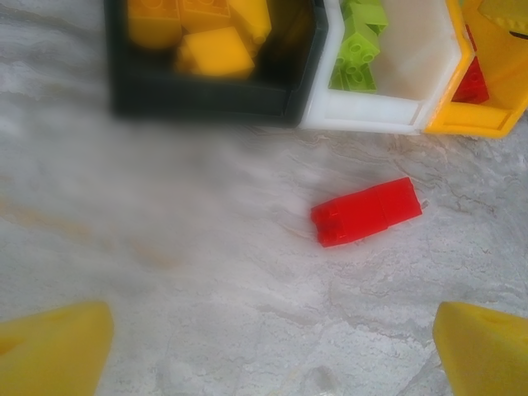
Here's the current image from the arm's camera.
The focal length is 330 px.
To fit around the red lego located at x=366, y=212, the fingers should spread three centimetres.
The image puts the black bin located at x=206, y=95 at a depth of nineteen centimetres.
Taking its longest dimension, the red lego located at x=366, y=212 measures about eight centimetres.
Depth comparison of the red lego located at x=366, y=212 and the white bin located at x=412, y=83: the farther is the white bin.
